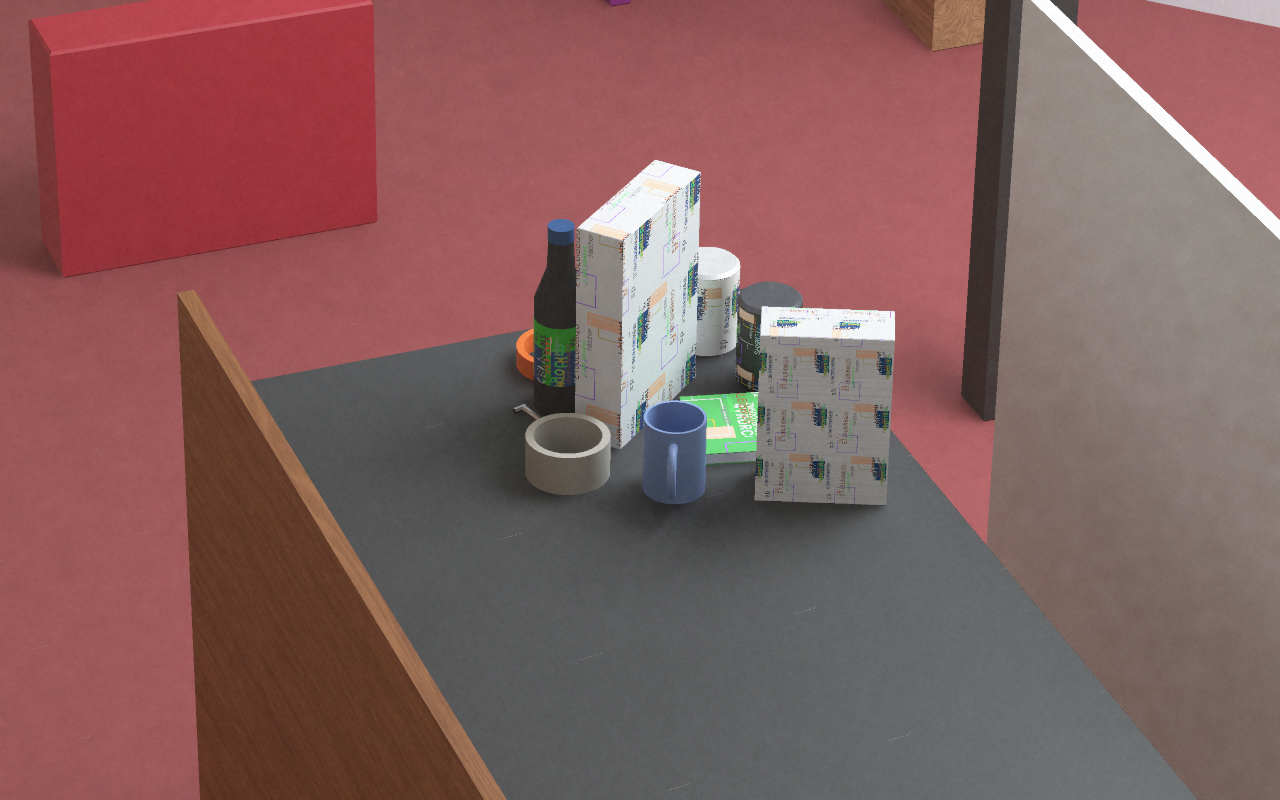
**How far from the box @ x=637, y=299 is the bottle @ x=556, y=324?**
The distance is about 0.11 meters.

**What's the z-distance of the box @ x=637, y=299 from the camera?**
Approximately 4.90 meters.

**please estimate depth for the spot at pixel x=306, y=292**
Its depth is about 6.78 meters.

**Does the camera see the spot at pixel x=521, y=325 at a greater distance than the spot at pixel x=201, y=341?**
yes

